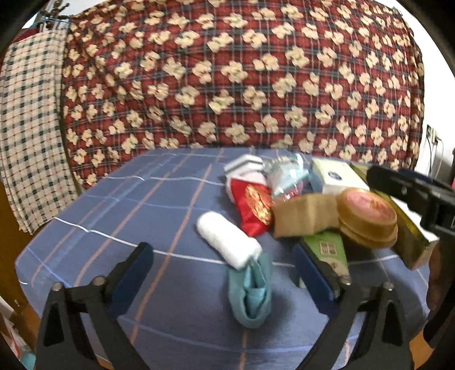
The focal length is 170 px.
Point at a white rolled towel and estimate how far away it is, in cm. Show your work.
Position in the image: (227, 240)
Edge pixels: (215, 249), (238, 227)
Apparent size = sqrt((238 - 215)**2 + (249 - 227)**2) = 32 px
Real size ~ 3.4 cm
Distance = focal length * real size / apparent size = 170 * 3.4 / 32 = 18.1 cm
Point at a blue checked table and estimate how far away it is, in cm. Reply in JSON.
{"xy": [119, 204], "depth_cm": 26.7}
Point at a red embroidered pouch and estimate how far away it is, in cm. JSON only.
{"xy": [253, 204], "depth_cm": 21.5}
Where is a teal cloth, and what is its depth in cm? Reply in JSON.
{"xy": [252, 293], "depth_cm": 11.0}
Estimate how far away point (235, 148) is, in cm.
56.2
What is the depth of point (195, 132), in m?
0.56
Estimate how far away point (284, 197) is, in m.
0.22
